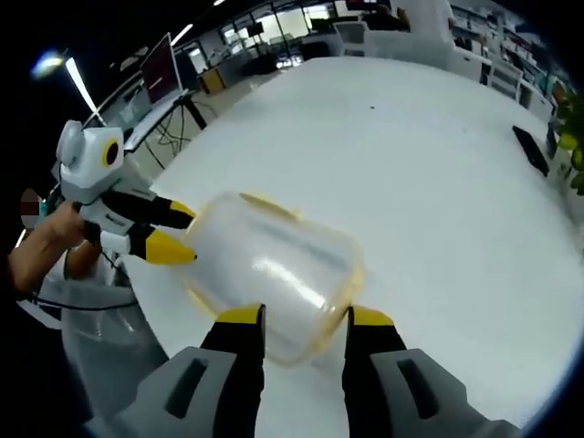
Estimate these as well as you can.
The range from the camera to the point at (192, 127) is 2163mm.
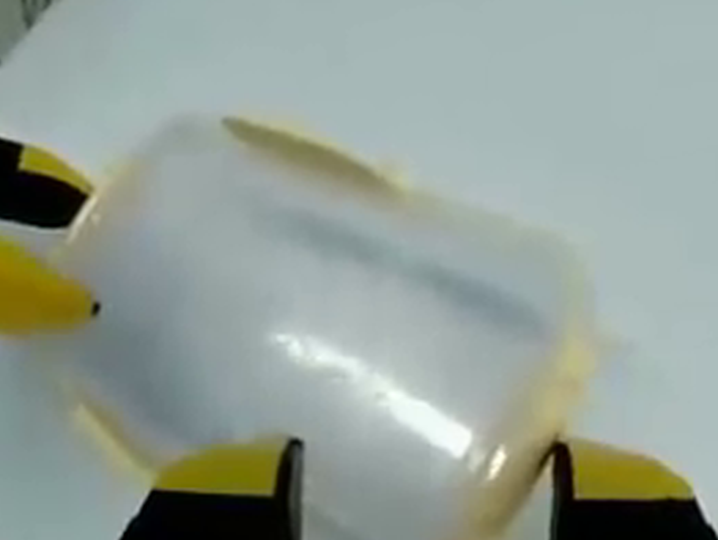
The range from the camera to the point at (593, 23) is 248mm.
